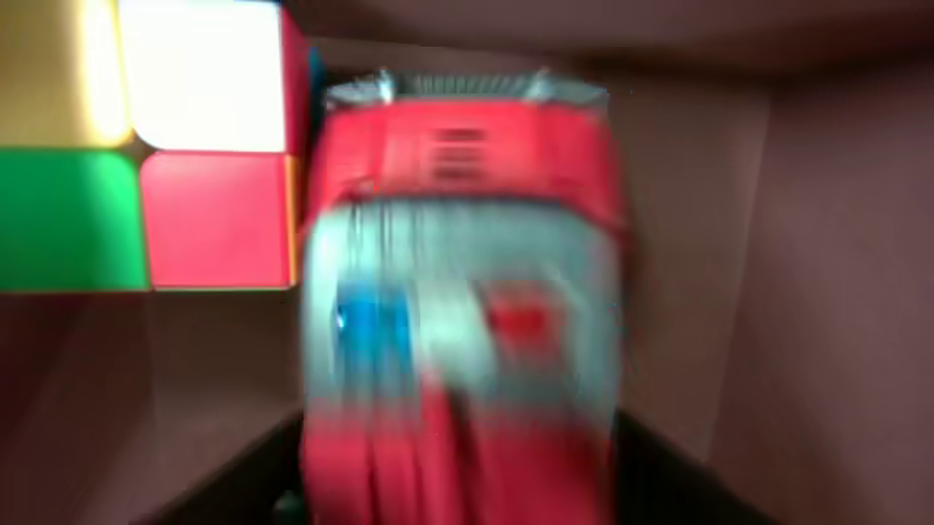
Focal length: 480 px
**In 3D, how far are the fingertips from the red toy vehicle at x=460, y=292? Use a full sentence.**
The Euclidean distance from the gripper fingertips to the red toy vehicle at x=460, y=292 is 4.0 cm.

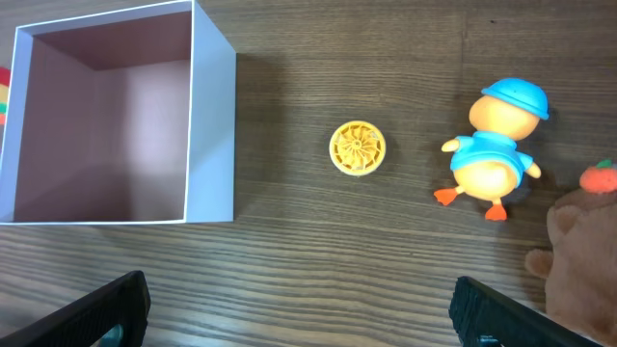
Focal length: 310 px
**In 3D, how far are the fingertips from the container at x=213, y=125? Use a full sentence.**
The Euclidean distance from the gripper fingertips to the container at x=213, y=125 is 22.8 cm.

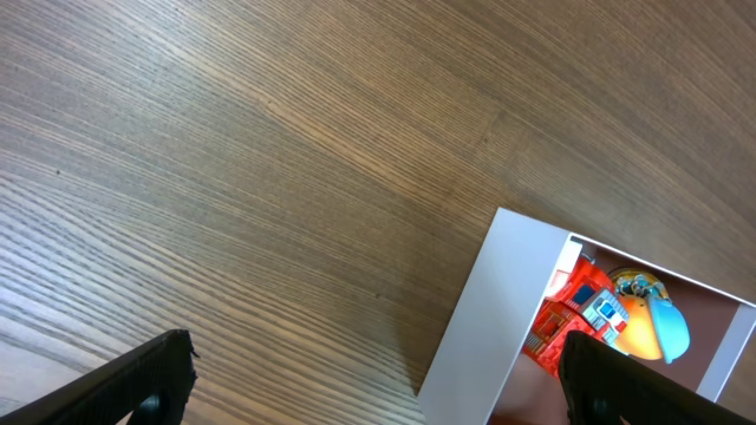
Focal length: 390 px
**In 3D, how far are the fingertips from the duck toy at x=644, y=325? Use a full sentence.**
The Euclidean distance from the gripper fingertips to the duck toy at x=644, y=325 is 28.3 cm.

